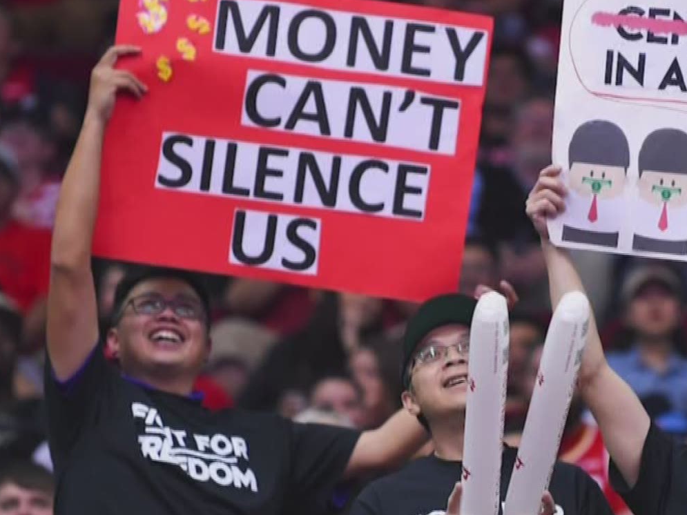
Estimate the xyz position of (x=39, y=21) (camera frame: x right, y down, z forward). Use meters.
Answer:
(-1.67, -1.29, 27.76)

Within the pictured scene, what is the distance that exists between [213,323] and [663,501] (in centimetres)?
879

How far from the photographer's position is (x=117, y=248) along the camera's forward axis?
15.9 m

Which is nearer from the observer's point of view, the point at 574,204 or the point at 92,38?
the point at 574,204

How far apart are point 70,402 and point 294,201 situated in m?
1.20

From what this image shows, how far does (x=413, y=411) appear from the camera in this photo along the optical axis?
14927 millimetres

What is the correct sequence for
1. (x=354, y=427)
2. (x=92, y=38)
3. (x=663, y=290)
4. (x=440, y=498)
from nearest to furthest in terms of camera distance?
(x=440, y=498) < (x=354, y=427) < (x=663, y=290) < (x=92, y=38)

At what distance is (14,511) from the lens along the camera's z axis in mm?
18386

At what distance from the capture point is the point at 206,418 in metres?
15.7

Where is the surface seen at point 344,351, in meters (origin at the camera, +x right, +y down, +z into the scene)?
(0.00, 0.41, 22.17)

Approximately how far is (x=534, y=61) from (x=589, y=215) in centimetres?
1258

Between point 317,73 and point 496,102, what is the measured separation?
1003 cm

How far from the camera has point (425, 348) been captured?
14.9 m

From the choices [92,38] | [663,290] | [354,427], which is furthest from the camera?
[92,38]

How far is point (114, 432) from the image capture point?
15.3 meters

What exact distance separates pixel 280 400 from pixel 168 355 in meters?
5.91

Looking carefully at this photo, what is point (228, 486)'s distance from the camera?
15.3 m

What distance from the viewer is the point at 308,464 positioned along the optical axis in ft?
51.6

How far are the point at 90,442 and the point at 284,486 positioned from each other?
0.68 metres

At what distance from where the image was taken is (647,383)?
824 inches

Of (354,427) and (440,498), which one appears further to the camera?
(354,427)

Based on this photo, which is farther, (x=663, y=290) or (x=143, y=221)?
(x=663, y=290)

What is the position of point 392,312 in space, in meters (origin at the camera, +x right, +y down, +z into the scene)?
(0.22, 0.25, 22.89)
